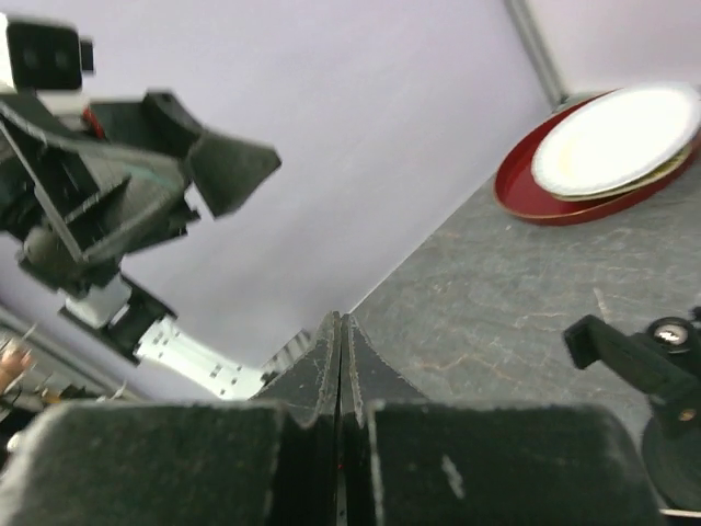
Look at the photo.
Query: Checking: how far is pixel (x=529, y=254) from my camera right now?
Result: 61.4 cm
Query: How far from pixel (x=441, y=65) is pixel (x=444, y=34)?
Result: 5.2 cm
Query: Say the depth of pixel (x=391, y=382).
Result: 8.7 cm
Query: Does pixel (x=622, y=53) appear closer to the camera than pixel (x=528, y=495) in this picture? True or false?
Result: False
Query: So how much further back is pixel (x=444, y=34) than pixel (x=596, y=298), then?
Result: 28.1 cm
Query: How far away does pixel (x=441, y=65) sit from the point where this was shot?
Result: 79.4 cm
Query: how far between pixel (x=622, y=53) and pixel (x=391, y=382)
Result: 86.4 cm
